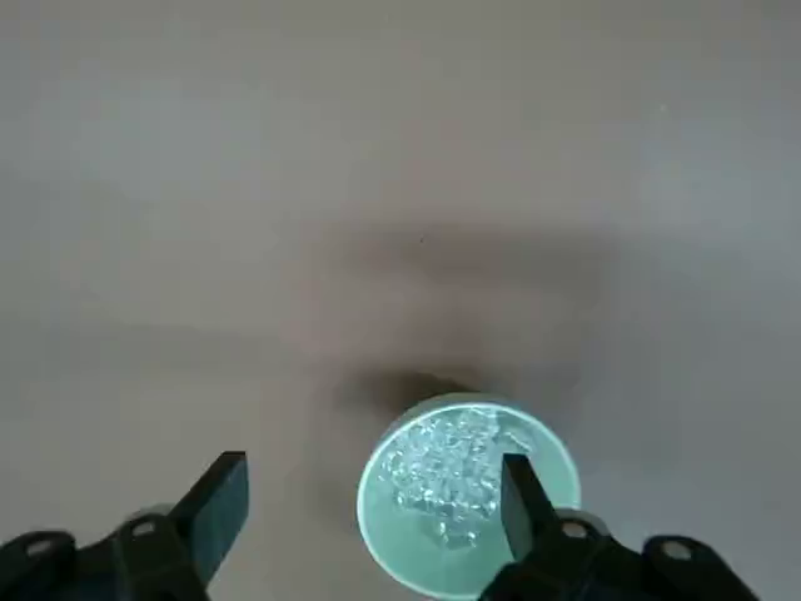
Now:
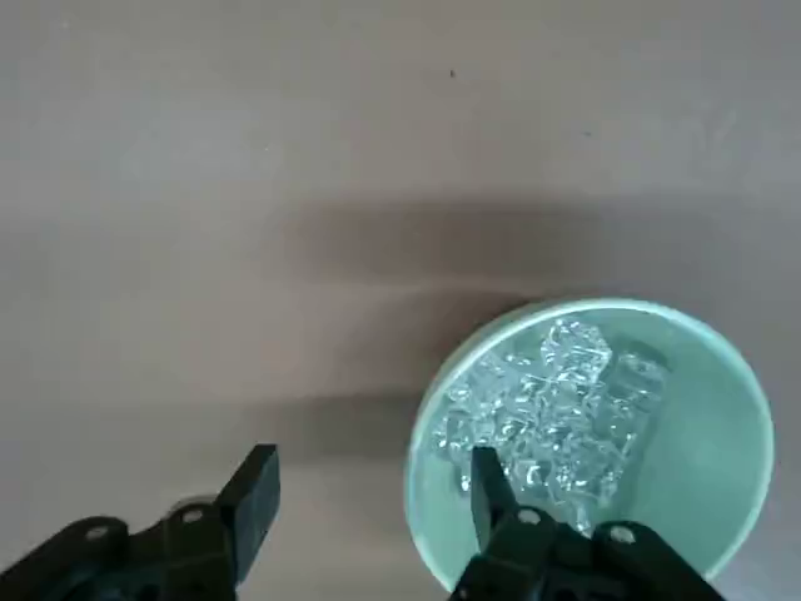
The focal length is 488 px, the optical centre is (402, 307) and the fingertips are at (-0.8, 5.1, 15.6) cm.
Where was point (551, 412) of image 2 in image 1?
[460, 463]
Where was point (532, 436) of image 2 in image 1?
[446, 472]
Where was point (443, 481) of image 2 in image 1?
[385, 497]
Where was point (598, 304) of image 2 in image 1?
[497, 407]
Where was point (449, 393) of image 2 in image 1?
[396, 440]
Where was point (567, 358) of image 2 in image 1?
[473, 427]
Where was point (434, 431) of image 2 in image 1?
[382, 463]
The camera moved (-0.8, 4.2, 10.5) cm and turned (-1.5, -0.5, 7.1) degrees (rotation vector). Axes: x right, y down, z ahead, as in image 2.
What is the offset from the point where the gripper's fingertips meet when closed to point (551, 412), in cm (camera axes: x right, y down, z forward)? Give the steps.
In image 1: (460, 463)
Lens distortion: small
Without the rotation = (460, 463) rotated by (1.5, 0.5, -7.1) degrees = (482, 441)
Parallax in x = 482 - 551 = -69 px
Pixels from centre = 482 - 402 = 80 px
Depth = (focal length * move right - pixels from centre * move ahead) / parallax = (488 * (-0.8) - 80 * 10.5) / (-69) = (-390.4 - 840) / (-69) = -1230.4 / (-69) = 17.8 cm
Right of the camera = (x - centre x) * depth / focal length = (551 - 402) * 17.8 / 488 = 5.4 cm
Down from the camera = (y - centre y) * depth / focal length = (412 - 307) * 17.8 / 488 = 3.8 cm
From the fingertips = (right, down, depth) - fingertips = (5.4, 3.8, 17.8) - (-0.8, 5.1, 15.6) = (6.2, -1.3, 2.2) cm
Is that point where the fingertips would close? no
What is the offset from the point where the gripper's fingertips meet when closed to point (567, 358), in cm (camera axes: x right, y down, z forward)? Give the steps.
In image 1: (473, 427)
Lens distortion: small
Without the rotation = (473, 427) rotated by (1.5, 0.5, -7.1) degrees = (490, 404)
Parallax in x = 490 - 567 = -77 px
Pixels from centre = 490 - 402 = 88 px
Depth = (focal length * move right - pixels from centre * move ahead) / parallax = (488 * (-0.8) - 88 * 10.5) / (-77) = (-390.4 - 924) / (-77) = -1314.4 / (-77) = 17.1 cm
Right of the camera = (x - centre x) * depth / focal length = (567 - 402) * 17.1 / 488 = 5.8 cm
Down from the camera = (y - centre y) * depth / focal length = (358 - 307) * 17.1 / 488 = 1.8 cm
From the fingertips = (right, down, depth) - fingertips = (5.8, 1.8, 17.1) - (-0.8, 5.1, 15.6) = (6.6, -3.3, 1.5) cm
Is that point where the fingertips would close? no
